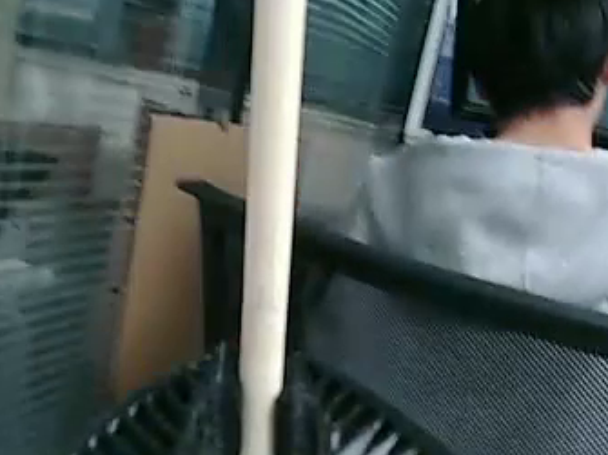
At what distance from the camera does the surface at (175,445) appear? Round it. Tell me briefly.

That's 11 centimetres.

Is the surface at (178,140) further back in the scene than the surface at (4,24)? (Y/N)

Y.

Give me the depth of the surface at (549,20). Round it. Tell me briefly.

Close to 92 centimetres.

What's the depth to the surface at (547,178)? Round it. Tell me briefly.

Close to 83 centimetres.

Depth check: is the surface at (31,252) in front of the surface at (503,437) from the camera's point of view? (Y/N)

N.

What's the spatial distance between the surface at (547,178) and the surface at (175,445)? Round it. Tell me briefly.

Estimated: 77 centimetres.

